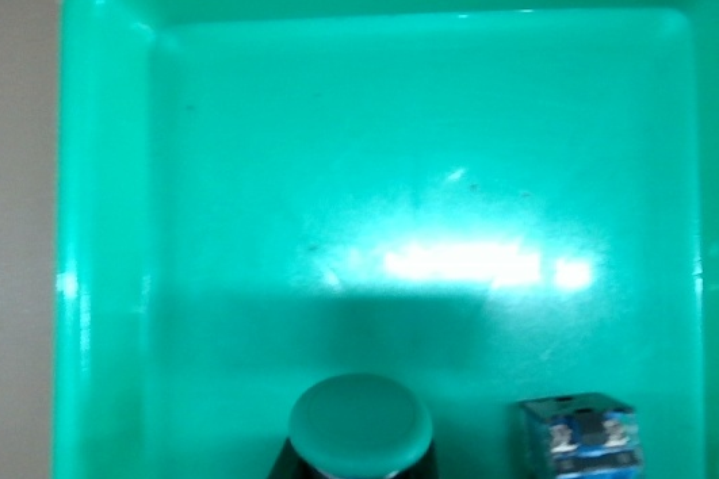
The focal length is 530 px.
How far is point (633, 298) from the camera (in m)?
0.194
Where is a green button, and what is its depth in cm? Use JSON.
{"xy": [359, 426], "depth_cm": 14.5}
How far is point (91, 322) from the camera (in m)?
0.186
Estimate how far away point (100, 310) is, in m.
0.191
